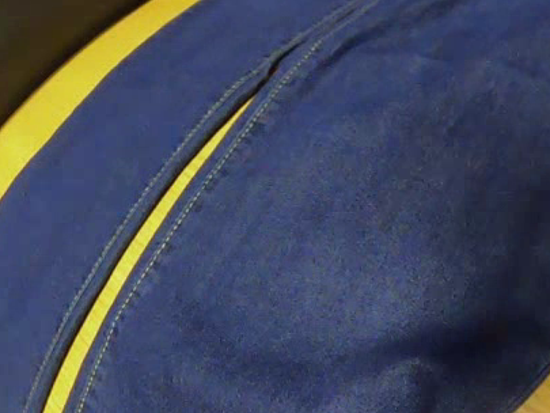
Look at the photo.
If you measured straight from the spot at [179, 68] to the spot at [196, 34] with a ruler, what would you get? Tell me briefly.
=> 42 millimeters
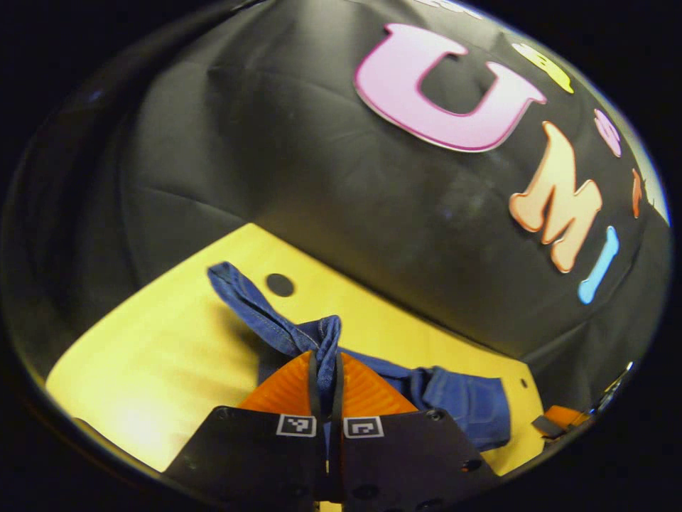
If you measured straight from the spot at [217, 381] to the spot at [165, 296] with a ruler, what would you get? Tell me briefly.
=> 135 millimeters
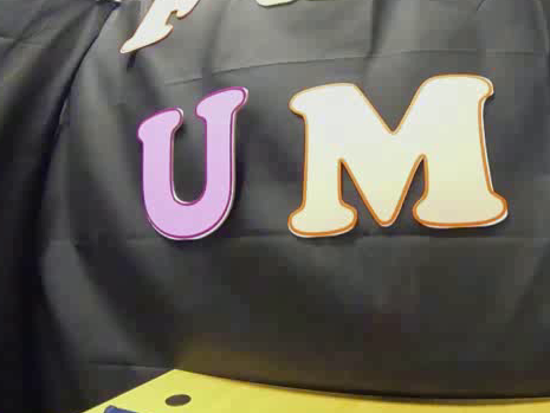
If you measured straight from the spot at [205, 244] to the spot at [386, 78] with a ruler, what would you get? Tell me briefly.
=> 478 millimeters
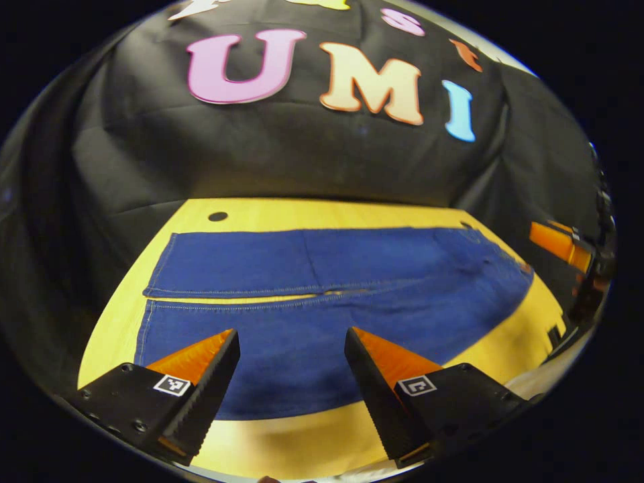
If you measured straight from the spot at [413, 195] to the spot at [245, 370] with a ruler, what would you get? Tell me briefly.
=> 634 millimeters
